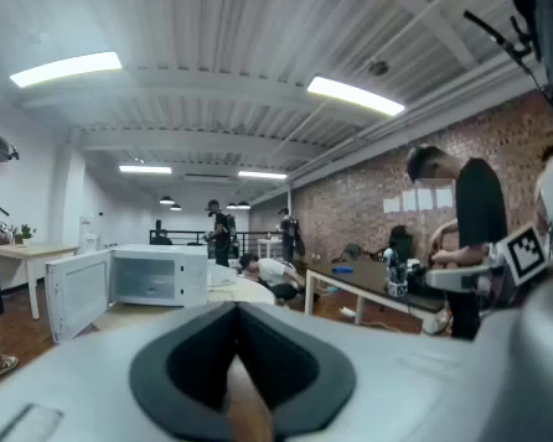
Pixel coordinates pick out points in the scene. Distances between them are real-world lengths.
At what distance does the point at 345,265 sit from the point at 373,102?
161.0 centimetres

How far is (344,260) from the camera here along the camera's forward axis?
11.584ft

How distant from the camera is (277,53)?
156.0 cm

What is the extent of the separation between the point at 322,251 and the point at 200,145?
137.60 inches

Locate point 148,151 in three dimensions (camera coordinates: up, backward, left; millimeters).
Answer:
(1657, -3478, 2949)

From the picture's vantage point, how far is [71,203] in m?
2.01

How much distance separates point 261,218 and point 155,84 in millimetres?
4764

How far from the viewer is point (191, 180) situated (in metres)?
4.61

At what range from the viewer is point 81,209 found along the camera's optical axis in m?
2.48

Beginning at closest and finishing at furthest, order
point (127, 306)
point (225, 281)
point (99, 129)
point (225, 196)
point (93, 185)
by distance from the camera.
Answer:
point (127, 306) < point (225, 281) < point (99, 129) < point (93, 185) < point (225, 196)

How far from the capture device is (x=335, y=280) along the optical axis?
1359mm

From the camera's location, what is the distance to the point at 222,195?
18.024 feet

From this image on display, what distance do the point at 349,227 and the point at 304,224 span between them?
5.172 ft

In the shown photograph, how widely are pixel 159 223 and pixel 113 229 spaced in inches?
55.38

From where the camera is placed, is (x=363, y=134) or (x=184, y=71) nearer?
(x=184, y=71)

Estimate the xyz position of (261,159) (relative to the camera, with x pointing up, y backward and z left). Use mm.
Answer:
(1621, -4692, 367)

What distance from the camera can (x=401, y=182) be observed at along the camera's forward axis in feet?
8.80

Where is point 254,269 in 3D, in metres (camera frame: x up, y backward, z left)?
(-0.590, -2.218, 0.250)

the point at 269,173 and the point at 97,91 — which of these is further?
the point at 269,173

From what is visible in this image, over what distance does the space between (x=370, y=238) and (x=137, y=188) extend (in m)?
6.00

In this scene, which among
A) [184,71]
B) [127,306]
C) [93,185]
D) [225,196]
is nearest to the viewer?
[127,306]

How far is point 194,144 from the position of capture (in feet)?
9.73
